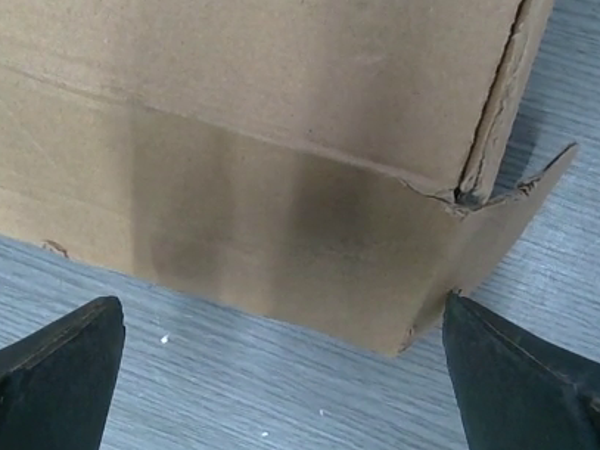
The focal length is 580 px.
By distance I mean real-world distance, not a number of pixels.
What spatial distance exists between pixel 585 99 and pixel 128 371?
0.573 feet

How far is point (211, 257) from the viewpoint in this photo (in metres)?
0.146

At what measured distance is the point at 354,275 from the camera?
0.132 meters

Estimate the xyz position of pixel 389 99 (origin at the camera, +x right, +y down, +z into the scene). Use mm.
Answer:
(17, -24, 113)

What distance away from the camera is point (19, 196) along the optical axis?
0.149 m

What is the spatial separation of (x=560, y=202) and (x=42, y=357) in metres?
0.143

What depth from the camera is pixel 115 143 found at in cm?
13.9

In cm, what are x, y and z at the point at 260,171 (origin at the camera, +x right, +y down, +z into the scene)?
(-0.9, -1.2, 12.8)

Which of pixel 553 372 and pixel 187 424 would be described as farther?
pixel 187 424

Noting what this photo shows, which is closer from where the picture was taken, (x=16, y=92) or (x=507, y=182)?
(x=16, y=92)

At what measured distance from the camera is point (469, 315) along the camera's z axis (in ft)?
0.423

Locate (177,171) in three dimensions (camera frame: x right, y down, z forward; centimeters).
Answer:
(-2.9, -1.3, 13.8)

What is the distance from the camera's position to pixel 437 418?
0.193 metres

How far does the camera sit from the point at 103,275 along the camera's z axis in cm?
20.4

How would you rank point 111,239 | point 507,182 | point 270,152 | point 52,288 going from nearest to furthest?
point 270,152 → point 111,239 → point 507,182 → point 52,288

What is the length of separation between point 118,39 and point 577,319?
0.496 ft

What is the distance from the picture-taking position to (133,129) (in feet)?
0.449

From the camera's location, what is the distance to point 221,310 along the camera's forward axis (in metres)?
0.198

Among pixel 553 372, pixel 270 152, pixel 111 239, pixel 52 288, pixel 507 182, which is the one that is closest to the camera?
pixel 553 372

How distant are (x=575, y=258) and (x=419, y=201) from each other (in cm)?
7.9

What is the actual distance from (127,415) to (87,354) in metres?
0.105

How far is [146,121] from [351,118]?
5.1 centimetres

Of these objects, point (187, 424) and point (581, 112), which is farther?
point (187, 424)
